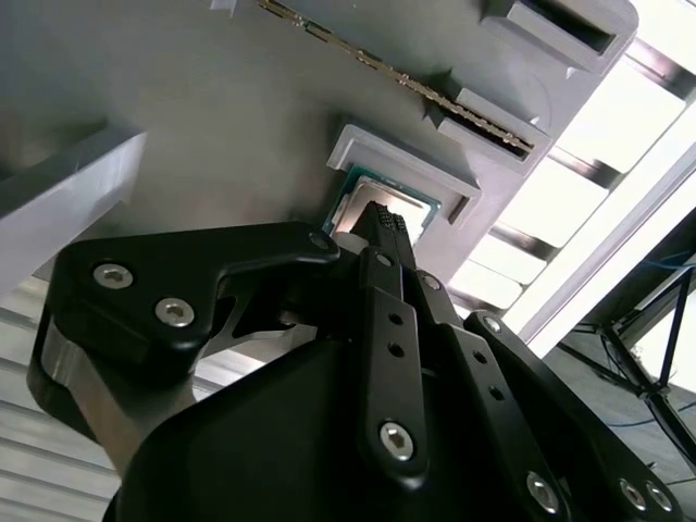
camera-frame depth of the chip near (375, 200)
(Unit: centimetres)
16.5 cm
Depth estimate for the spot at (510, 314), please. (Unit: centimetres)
21.7 cm
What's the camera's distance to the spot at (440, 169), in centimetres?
16.1 cm
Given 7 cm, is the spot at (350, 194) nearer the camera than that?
no
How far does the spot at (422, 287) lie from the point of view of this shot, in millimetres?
121 mm
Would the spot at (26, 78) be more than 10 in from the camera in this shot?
no
